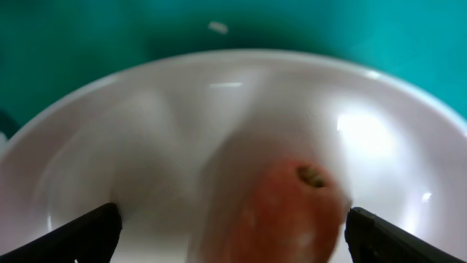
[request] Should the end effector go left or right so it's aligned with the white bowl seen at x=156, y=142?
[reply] left
